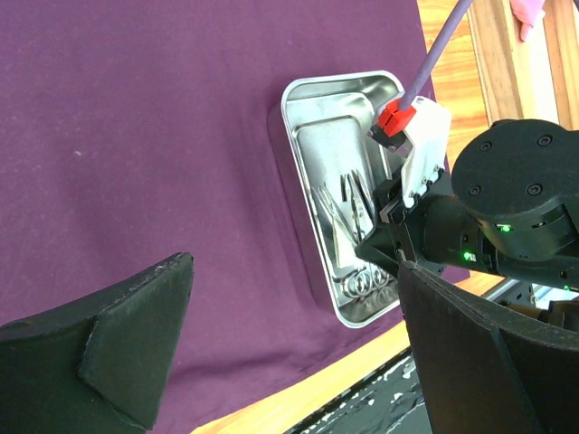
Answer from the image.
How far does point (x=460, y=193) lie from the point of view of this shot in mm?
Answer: 186 mm
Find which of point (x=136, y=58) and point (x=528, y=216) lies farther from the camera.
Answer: point (x=136, y=58)
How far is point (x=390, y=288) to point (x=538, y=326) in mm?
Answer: 344 mm
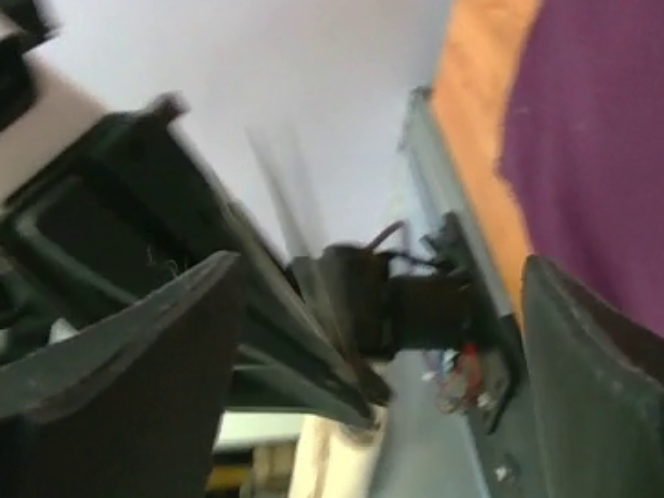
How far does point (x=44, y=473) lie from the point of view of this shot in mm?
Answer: 77 mm
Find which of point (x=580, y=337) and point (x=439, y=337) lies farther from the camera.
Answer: point (x=439, y=337)
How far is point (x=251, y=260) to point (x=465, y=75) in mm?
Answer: 444 mm
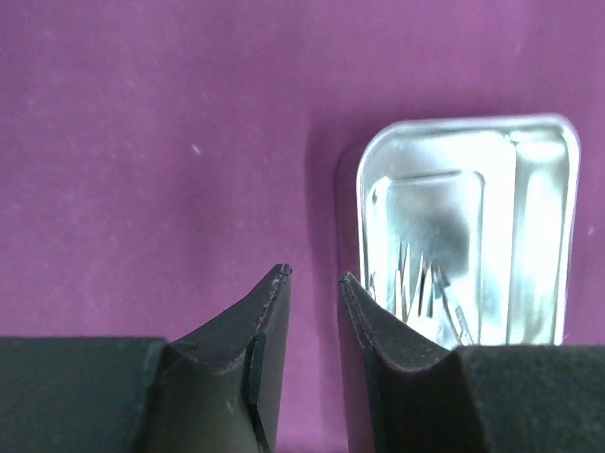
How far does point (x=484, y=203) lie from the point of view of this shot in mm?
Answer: 279 mm
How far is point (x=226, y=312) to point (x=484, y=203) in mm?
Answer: 239 mm
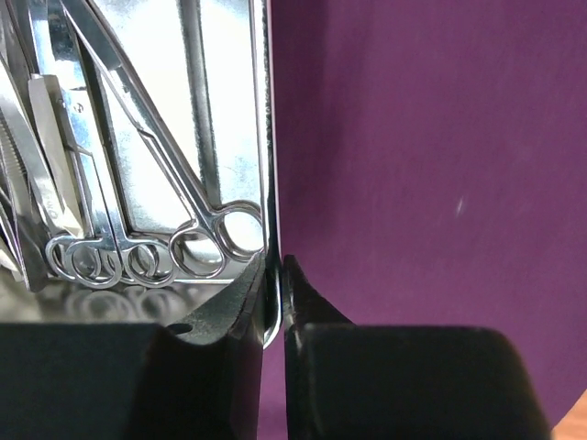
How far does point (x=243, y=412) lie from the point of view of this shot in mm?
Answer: 66 mm
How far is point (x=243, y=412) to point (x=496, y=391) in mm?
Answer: 50 mm
